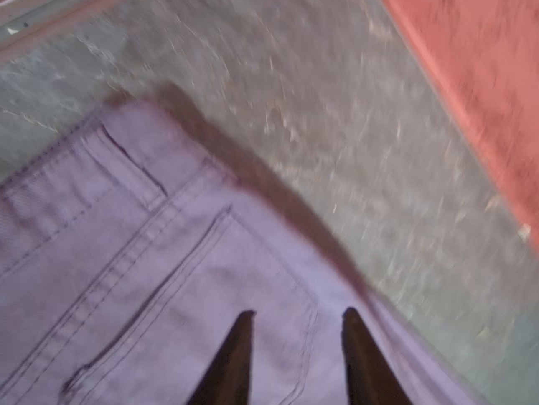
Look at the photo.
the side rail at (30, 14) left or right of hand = left
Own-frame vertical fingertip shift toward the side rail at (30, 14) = up
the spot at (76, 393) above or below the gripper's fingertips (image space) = below
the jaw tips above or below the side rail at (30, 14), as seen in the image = below
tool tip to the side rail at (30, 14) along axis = 184 mm
